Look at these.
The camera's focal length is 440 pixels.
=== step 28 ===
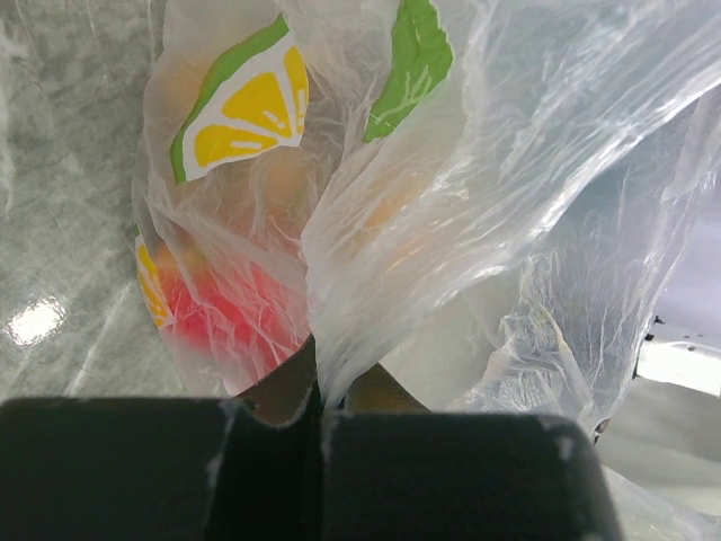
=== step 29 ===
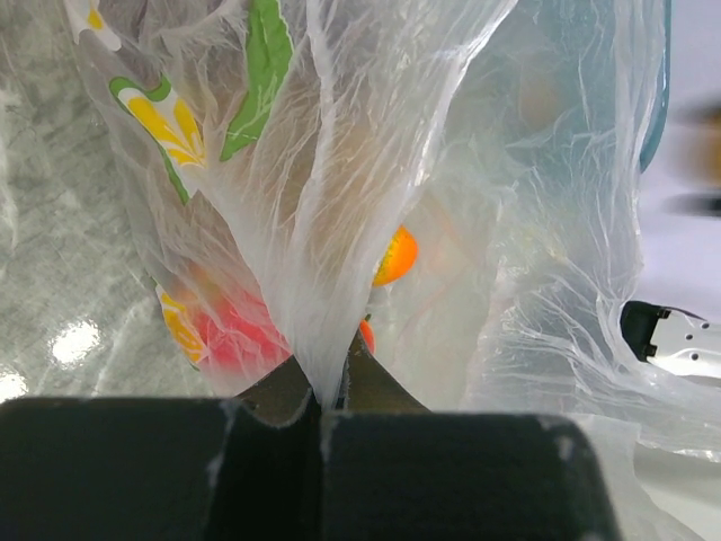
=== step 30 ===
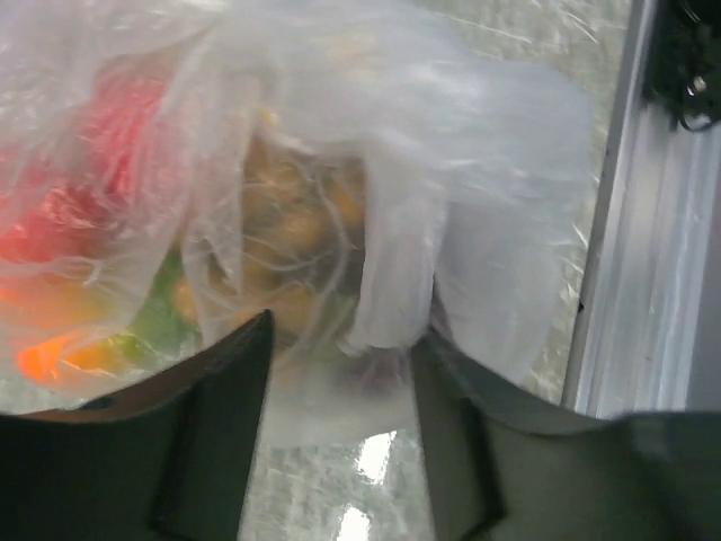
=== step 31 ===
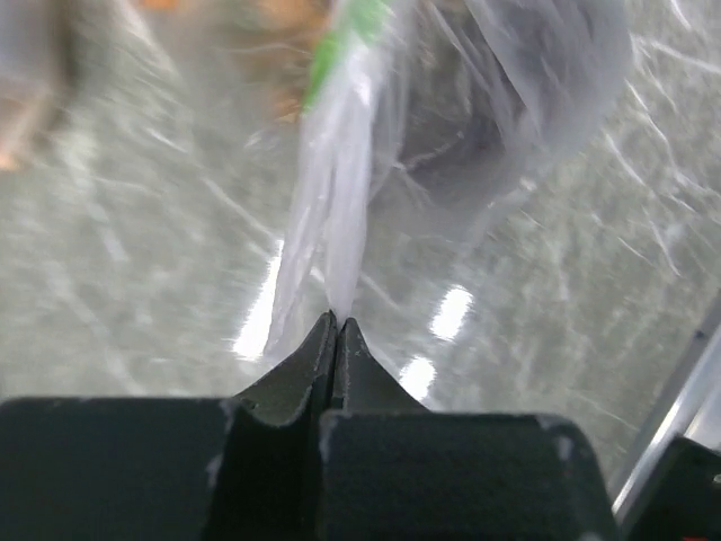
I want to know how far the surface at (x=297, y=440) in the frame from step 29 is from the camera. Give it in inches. Its depth is about 1.9 inches.
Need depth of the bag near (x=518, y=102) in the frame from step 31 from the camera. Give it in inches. 10.6 inches or so.
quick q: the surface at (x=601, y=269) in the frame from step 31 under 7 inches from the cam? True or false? False.
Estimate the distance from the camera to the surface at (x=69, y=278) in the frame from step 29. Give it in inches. Around 9.8 inches.
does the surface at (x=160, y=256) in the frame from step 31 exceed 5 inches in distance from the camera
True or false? True.
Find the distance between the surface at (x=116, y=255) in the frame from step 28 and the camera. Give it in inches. It's 9.9 inches away.
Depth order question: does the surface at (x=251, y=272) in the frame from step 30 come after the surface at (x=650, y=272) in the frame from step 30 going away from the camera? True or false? False.
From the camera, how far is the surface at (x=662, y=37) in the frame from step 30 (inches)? Looks like 14.2 inches.
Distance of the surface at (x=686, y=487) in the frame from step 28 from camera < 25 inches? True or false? False.
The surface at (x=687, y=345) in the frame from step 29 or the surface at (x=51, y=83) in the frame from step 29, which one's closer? The closer one is the surface at (x=51, y=83) in the frame from step 29.
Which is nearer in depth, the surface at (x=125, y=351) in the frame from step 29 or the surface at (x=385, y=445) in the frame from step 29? The nearer one is the surface at (x=385, y=445) in the frame from step 29.
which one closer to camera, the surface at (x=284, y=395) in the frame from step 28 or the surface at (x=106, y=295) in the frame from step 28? The surface at (x=284, y=395) in the frame from step 28 is in front.
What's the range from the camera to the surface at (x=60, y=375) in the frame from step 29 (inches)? That's 10.0 inches.
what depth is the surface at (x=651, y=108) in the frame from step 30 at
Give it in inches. 14.1 inches, roughly.
